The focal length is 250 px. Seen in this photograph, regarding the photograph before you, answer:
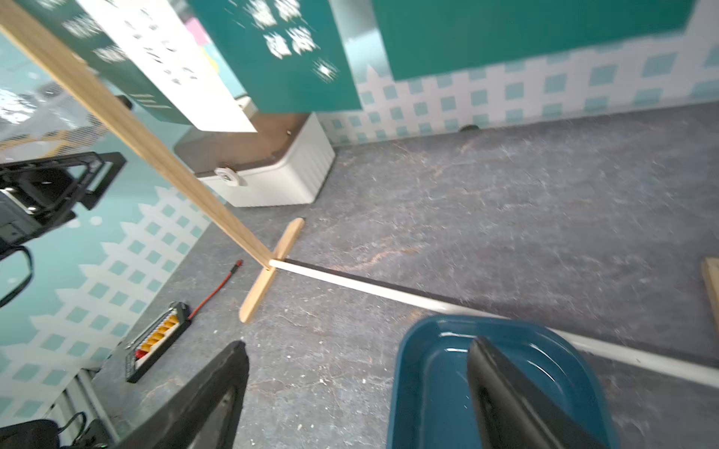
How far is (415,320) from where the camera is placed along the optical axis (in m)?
0.35

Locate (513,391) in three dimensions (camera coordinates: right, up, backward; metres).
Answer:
(0.046, -0.047, -0.072)

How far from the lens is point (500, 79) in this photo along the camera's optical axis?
0.48 meters

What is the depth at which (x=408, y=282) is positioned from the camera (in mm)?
387

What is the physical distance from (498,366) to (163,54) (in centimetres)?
27.3

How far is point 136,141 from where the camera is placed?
30.0 cm

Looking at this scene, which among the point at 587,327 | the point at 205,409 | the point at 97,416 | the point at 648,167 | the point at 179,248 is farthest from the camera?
the point at 179,248

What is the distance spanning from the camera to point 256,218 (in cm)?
67.9

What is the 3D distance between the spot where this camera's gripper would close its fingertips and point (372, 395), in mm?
274

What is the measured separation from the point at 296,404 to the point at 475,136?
0.54m

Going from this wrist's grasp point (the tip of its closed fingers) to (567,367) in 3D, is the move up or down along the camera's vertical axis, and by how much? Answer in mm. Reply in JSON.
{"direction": "down", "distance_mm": 76}

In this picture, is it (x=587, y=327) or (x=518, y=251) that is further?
(x=518, y=251)

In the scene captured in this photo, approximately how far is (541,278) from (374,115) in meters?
0.49

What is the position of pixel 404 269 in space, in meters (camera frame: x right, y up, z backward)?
(0.082, -0.078, -0.402)

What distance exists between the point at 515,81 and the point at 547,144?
5.16 inches

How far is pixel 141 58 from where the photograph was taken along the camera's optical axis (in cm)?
20.3

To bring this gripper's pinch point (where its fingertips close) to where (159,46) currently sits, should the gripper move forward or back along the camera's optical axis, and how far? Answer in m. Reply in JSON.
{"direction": "forward", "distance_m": 0.092}

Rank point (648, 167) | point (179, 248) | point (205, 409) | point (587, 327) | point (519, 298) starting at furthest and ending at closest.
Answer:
point (179, 248) > point (648, 167) > point (519, 298) > point (587, 327) > point (205, 409)

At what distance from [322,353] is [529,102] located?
1.855ft

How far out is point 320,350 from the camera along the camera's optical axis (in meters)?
0.38

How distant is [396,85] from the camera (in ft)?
1.85

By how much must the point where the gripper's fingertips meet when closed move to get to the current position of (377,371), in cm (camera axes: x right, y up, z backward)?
(2.6, -13.9, -23.7)

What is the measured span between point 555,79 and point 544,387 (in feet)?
1.52

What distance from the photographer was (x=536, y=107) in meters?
0.49

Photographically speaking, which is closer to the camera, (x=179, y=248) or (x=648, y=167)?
(x=648, y=167)

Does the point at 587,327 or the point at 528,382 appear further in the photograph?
the point at 587,327

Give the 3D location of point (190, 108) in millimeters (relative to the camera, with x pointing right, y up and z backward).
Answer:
(-151, 94, -232)
